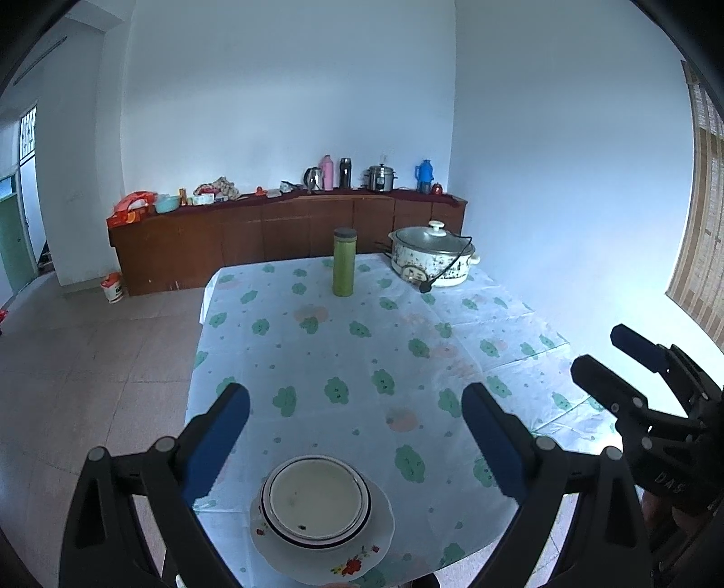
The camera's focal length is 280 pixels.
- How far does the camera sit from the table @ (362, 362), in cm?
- It's 56.8 cm away.
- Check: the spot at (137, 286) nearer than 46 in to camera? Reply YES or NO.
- NO
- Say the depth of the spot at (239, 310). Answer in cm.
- That's 69.9 cm.
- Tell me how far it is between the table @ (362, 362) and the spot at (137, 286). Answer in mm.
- About 2780 mm, straight-line.
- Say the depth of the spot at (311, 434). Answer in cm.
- 41.7 cm, roughly.
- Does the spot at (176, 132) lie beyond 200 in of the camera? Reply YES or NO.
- NO
